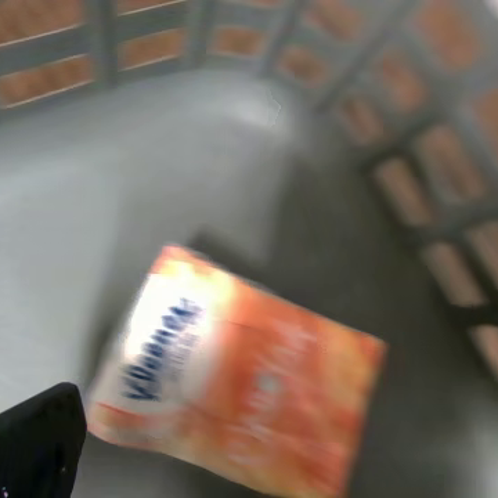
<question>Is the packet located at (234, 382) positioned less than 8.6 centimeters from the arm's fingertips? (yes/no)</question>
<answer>yes</answer>
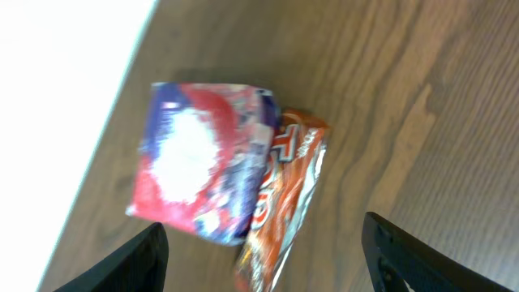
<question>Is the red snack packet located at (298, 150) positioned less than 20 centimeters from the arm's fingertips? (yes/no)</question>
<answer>yes</answer>
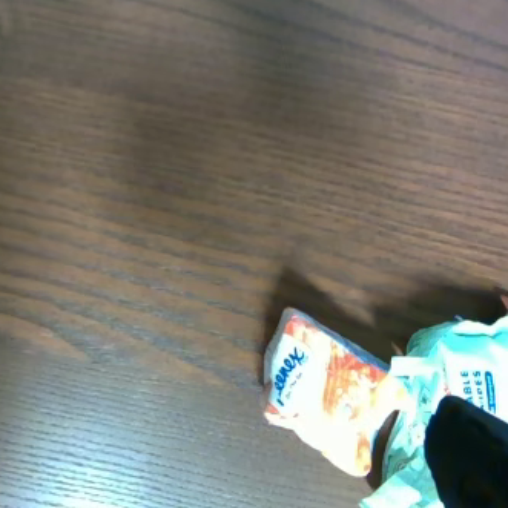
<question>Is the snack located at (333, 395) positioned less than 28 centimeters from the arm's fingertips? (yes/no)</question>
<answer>yes</answer>
